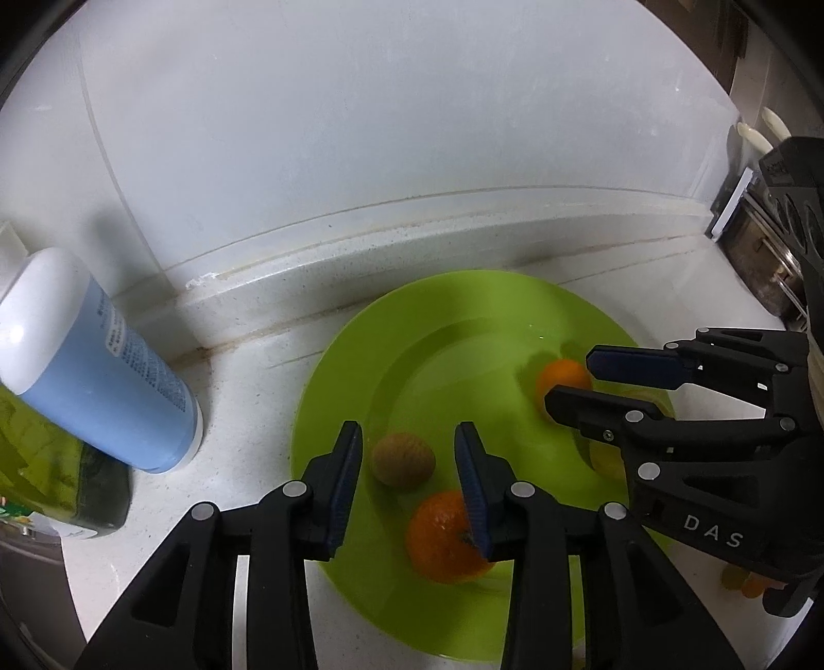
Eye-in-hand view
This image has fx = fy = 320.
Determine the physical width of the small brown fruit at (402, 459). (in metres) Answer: Roughly 0.030 metres.
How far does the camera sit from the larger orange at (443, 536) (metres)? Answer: That's 0.099 metres.
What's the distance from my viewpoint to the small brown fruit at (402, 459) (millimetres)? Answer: Maybe 131 millimetres.
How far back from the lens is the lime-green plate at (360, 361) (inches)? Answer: Its depth is about 6.5 inches.
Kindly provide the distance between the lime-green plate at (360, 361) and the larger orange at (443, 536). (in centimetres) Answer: The distance is about 9.7 centimetres.
